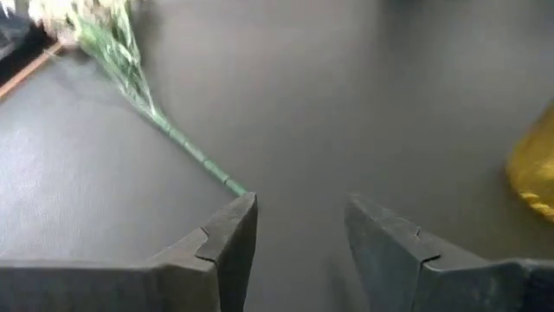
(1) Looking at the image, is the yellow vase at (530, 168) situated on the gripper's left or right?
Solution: Right
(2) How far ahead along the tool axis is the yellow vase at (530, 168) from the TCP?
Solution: 2.8 cm
